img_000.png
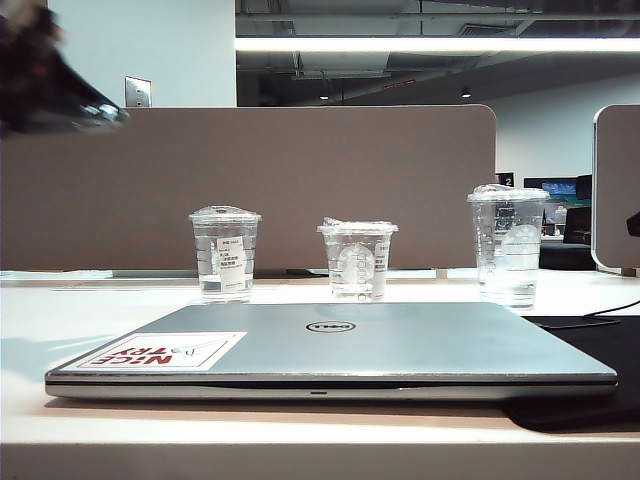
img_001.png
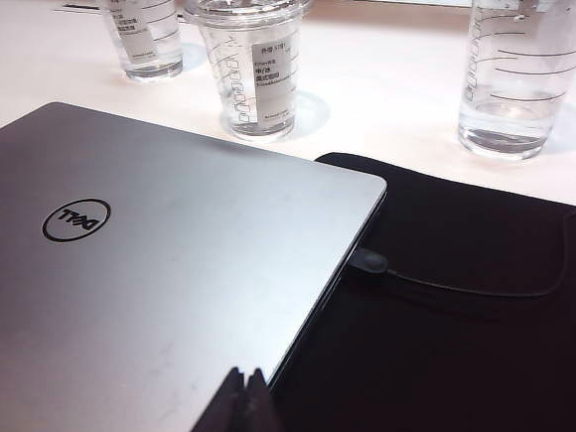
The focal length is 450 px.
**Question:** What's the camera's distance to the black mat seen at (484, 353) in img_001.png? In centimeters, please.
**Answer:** 21.1 centimetres

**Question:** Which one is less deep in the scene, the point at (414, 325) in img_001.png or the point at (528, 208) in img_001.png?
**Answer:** the point at (414, 325) in img_001.png

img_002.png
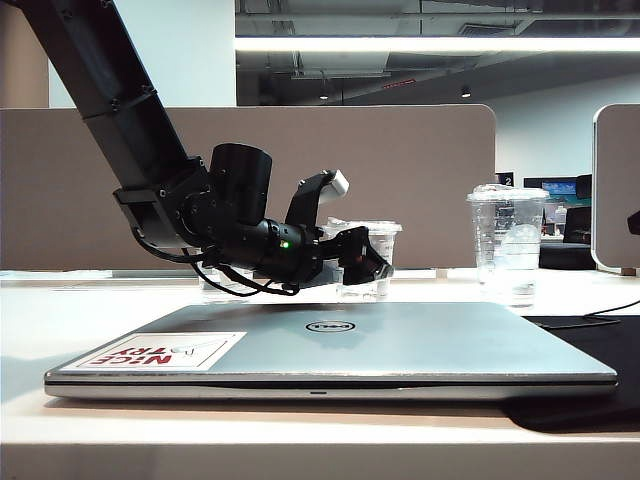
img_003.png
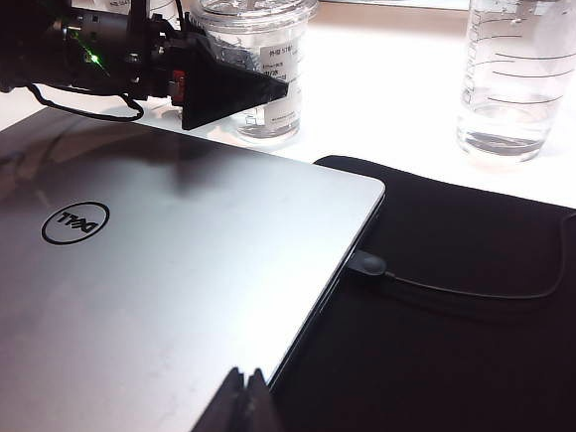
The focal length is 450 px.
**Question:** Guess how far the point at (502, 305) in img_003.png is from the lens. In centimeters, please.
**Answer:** 23.2 centimetres

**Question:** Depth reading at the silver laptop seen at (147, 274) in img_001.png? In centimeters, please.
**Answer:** 23.7 centimetres

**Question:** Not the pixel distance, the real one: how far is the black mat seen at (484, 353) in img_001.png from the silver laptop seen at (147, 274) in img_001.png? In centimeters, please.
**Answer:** 17.0 centimetres

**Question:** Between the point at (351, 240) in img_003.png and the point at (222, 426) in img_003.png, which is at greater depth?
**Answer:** the point at (351, 240) in img_003.png

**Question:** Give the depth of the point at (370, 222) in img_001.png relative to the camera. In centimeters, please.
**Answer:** 26.6 centimetres

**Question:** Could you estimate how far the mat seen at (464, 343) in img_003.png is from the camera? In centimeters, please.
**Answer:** 21.7 centimetres

